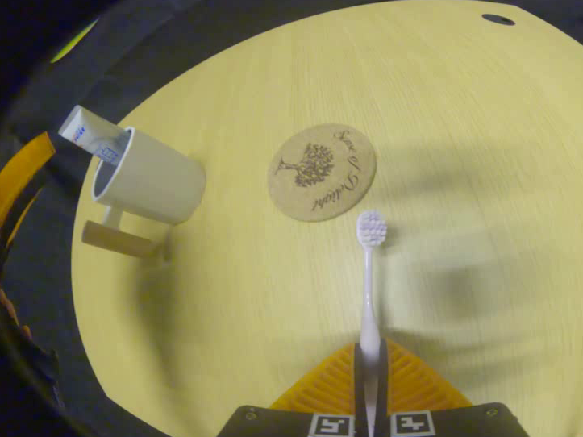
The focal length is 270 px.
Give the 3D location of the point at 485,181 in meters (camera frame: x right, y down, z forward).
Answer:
(0.145, -0.040, 0.164)

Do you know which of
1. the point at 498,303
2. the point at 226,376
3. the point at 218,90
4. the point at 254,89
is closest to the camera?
the point at 498,303

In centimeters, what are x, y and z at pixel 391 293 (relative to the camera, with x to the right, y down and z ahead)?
(7.0, 5.9, 17.1)

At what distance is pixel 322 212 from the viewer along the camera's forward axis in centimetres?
21.5

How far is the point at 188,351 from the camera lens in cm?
23.5

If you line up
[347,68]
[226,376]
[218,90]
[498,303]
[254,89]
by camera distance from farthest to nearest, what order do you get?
[218,90], [254,89], [347,68], [226,376], [498,303]

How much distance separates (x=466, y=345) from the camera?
134 millimetres

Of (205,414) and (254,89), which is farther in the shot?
(254,89)

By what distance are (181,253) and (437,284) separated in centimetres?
25.2

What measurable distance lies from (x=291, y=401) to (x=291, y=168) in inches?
8.28

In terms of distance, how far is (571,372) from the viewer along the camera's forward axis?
0.258ft

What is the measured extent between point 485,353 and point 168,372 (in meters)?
0.334

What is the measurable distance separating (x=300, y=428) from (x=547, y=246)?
20.7 cm

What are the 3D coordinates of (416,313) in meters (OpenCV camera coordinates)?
(0.085, 0.074, 0.158)

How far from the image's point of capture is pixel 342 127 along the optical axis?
9.41 inches

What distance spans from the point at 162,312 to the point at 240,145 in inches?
9.04

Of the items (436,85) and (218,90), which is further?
(218,90)

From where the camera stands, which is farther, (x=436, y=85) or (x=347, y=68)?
(x=347, y=68)

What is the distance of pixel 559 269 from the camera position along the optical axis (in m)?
0.116

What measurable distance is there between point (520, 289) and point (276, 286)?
7.54 inches

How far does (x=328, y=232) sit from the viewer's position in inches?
8.19

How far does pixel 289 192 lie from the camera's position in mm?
235

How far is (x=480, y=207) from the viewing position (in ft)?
0.526
